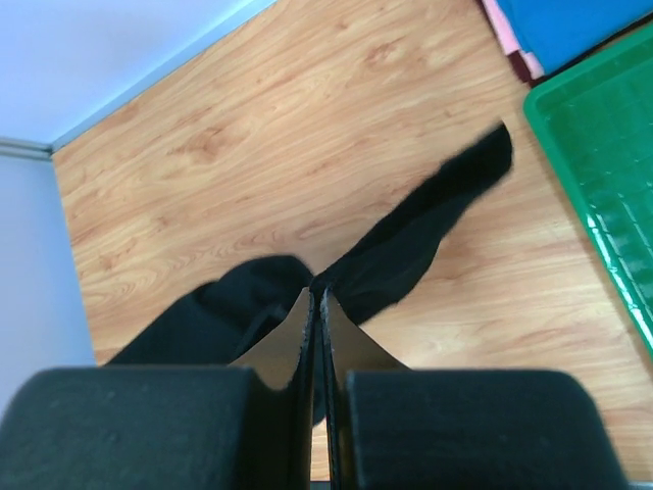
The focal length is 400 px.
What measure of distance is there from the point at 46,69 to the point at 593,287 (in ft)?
2.785

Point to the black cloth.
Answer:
(408, 240)

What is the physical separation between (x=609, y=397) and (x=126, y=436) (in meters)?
0.527

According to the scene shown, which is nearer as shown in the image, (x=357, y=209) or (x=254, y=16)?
(x=357, y=209)

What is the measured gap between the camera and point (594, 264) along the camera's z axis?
419 mm

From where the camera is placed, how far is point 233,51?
0.626 m

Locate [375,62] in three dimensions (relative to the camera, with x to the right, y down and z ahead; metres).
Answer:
(0.071, -0.238, 0.519)

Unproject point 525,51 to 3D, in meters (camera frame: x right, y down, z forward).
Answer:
(0.207, -0.194, 0.396)

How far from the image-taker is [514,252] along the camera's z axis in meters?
0.454

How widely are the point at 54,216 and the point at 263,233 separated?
22.83 inches

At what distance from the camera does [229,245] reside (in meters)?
0.645

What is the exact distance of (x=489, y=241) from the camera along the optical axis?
46.6 centimetres

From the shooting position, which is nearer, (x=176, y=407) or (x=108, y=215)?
(x=176, y=407)

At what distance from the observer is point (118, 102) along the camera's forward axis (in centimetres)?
75.2

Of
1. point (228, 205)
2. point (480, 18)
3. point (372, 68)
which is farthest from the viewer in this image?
point (228, 205)

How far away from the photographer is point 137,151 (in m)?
0.738

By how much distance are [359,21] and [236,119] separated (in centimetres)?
23.6

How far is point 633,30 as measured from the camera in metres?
0.357
